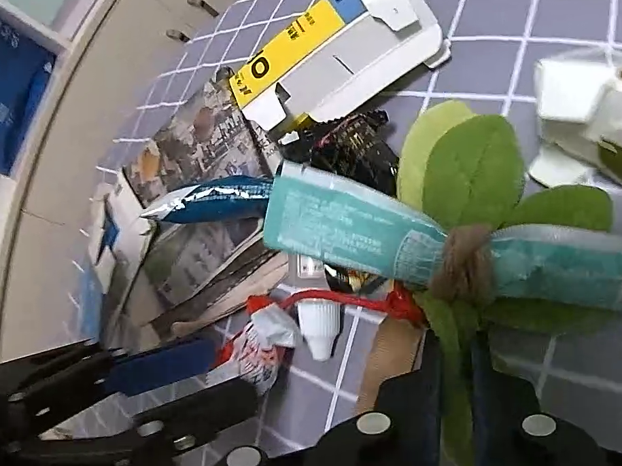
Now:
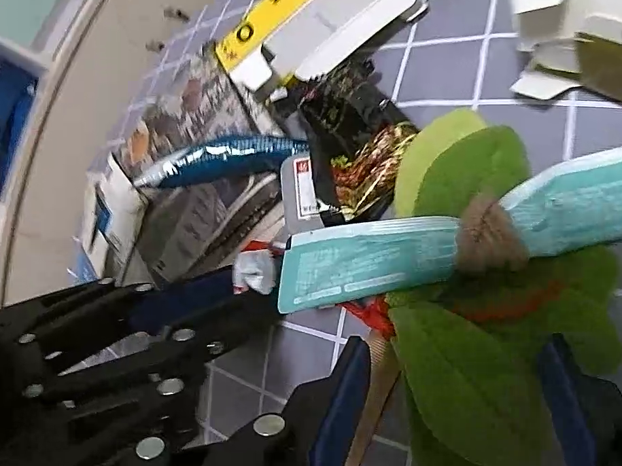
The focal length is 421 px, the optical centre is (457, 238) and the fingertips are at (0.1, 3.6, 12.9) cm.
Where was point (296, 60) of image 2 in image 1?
[311, 102]
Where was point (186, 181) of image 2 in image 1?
[193, 217]
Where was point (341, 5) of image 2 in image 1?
[361, 48]
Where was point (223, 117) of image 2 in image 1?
[234, 154]
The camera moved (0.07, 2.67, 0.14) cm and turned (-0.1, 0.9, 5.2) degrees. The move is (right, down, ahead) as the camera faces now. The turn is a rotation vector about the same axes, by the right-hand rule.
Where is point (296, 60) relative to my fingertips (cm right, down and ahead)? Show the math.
In image 1: (311, 102)
Lens distortion: too large to triangulate
Depth: about 17.0 cm
Right of the camera: about -7.4 cm
Down from the camera: about -8.1 cm
Offset = (right, down, depth) - fingertips = (-7.4, -8.1, 17.0) - (0.1, 3.6, 12.9) = (-7.5, -11.7, 4.1) cm
Between the fingers? no
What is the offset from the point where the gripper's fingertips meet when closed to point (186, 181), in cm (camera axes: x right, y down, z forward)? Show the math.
In image 1: (193, 217)
Lens distortion: too large to triangulate
Depth: about 14.9 cm
Right of the camera: about -11.4 cm
Down from the camera: about -2.4 cm
Offset = (right, down, depth) - fingertips = (-11.4, -2.4, 14.9) - (0.1, 3.6, 12.9) = (-11.5, -6.0, 2.0) cm
Between the fingers? no
